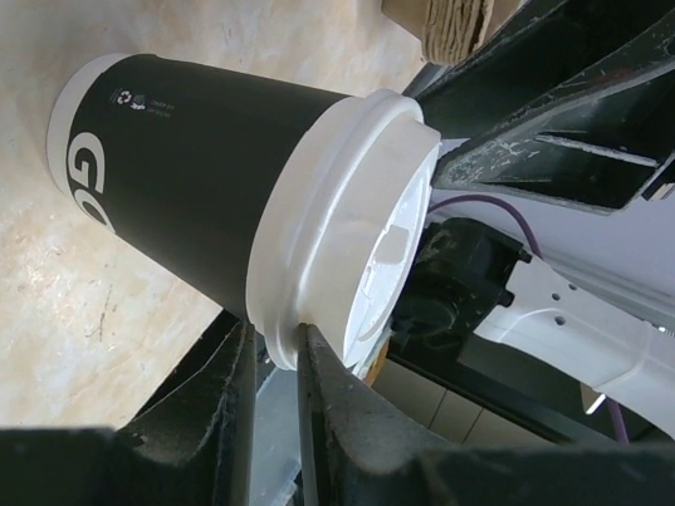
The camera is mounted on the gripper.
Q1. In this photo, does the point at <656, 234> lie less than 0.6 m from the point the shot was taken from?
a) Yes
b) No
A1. b)

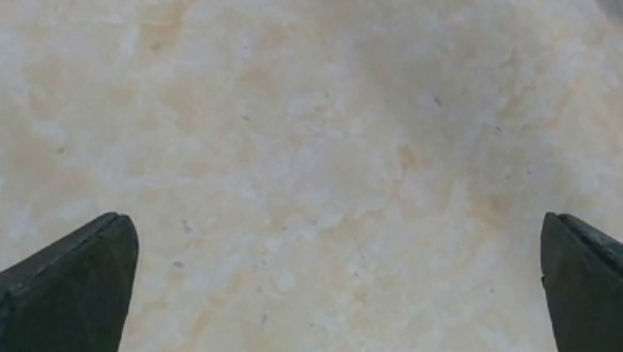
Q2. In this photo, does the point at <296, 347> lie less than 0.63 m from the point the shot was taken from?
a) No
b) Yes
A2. b)

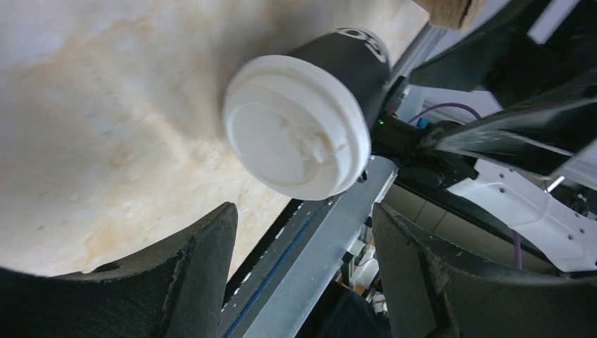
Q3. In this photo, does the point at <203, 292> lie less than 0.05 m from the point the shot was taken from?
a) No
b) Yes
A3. a)

